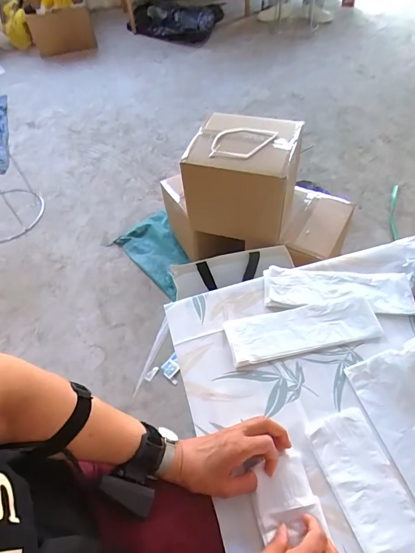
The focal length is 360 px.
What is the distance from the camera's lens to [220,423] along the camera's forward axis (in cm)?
53.9

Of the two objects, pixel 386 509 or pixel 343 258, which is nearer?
pixel 386 509

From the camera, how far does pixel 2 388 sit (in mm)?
337

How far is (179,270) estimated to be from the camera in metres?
1.071

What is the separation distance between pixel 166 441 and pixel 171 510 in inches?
3.33

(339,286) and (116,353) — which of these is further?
(116,353)

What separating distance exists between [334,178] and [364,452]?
4.715 feet

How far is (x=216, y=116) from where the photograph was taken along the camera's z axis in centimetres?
104.6

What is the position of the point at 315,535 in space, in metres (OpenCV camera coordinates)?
(0.121, 0.291, 0.402)

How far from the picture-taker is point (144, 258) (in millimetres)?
1445

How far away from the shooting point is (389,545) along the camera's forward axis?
0.439 m

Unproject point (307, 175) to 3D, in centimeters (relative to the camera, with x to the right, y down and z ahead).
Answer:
(48.9, -49.6, 174.6)

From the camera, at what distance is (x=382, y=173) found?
5.511ft

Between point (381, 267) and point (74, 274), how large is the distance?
1.158 meters

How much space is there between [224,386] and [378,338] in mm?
271

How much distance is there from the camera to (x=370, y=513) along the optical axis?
459mm

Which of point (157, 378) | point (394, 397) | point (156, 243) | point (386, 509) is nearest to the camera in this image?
point (386, 509)

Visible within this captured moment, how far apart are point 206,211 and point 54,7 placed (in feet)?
6.884

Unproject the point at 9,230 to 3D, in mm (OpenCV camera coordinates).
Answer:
(-877, -204, 1580)

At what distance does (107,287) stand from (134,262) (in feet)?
0.518

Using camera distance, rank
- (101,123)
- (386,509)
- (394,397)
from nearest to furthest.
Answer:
(386,509)
(394,397)
(101,123)

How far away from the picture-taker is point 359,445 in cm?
50.4

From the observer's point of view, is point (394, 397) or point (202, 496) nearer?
point (202, 496)
